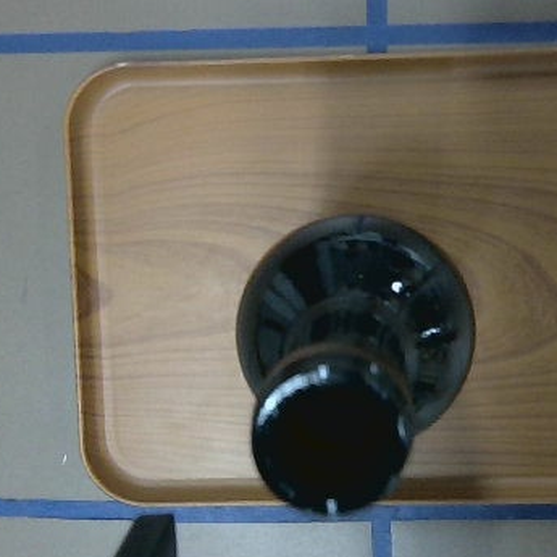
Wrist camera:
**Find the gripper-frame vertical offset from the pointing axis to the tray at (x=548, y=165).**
You'd move 8.2 centimetres up.

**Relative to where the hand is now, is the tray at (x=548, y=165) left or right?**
Right, that's it.

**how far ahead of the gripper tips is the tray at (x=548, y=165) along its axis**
Around 22.0 centimetres to go.

